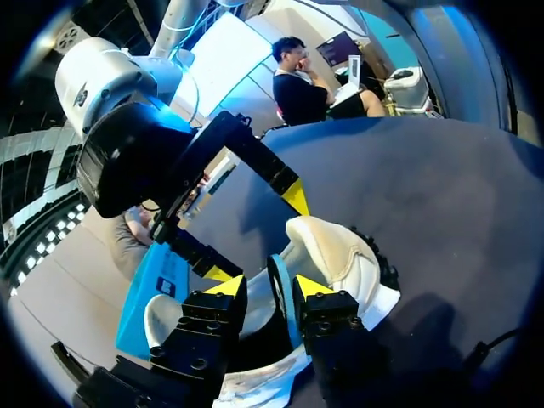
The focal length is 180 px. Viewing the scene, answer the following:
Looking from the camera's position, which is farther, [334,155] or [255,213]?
[255,213]

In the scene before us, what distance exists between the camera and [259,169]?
0.443 feet

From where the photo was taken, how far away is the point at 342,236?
10.6 centimetres

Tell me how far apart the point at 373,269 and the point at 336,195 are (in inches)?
7.29

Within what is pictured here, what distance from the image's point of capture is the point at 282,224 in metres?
0.332

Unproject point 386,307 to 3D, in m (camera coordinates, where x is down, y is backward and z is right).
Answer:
(0.085, -0.113, 0.100)

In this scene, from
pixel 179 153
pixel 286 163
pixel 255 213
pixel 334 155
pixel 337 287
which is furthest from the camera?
pixel 286 163

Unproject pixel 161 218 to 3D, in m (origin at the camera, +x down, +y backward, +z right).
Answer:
(0.009, -0.142, -0.099)

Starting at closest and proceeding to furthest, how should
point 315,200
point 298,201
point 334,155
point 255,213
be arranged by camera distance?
1. point 298,201
2. point 315,200
3. point 334,155
4. point 255,213

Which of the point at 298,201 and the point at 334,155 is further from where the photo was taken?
the point at 334,155

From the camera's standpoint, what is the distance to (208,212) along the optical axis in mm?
759

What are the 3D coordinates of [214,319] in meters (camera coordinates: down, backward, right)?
(0.049, -0.066, -0.025)

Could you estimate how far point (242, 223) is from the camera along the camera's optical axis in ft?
1.477

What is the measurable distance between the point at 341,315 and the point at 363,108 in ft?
4.004

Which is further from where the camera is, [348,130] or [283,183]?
[348,130]

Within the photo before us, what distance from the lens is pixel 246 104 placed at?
1775 millimetres

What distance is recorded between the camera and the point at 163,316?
0.099 m

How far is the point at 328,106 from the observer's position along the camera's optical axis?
1.034 metres

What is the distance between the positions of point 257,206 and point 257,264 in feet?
0.589

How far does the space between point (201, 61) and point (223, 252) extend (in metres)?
1.822

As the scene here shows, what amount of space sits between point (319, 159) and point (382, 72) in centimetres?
268.6

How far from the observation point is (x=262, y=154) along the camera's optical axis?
13.2 cm

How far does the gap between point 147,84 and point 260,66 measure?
1735mm
